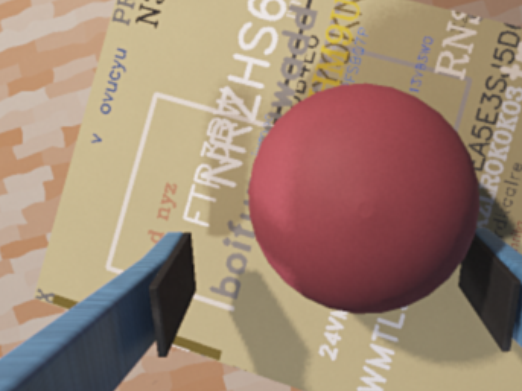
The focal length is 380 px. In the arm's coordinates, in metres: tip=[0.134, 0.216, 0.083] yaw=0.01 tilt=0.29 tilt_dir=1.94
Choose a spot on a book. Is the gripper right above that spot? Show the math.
Book: pixel (279, 38)
Spot straight below the gripper: (329, 252)
Gap right in the picture ≈ -0.019 m
Gap up in the picture ≈ 0.082 m
Picture right, in the arm's axes = (cos(yaw), sin(yaw)) = (cos(0.01), sin(0.01)) = (1.000, 0.010)
Picture up, in the arm's axes = (-sin(yaw), cos(yaw)) = (-0.010, 1.000)
Move = gap right * picture right + gap up * picture up = -0.019 * (1.000, 0.010) + 0.082 * (-0.010, 1.000) = (-0.020, 0.082) m
New position = tip + move = (0.134, 0.216) + (-0.020, 0.082) = (0.114, 0.298) m
Distance to move = sqrt((-0.020)^2 + 0.082^2) = 0.084 m
Lined up (within 0.02 m)? 0.084 >= 0.02, so no
